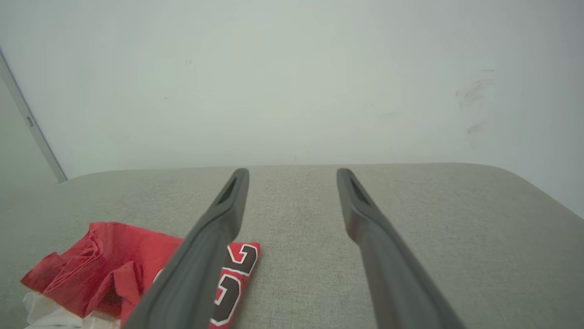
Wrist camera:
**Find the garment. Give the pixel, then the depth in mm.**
(x=114, y=265), 218 mm

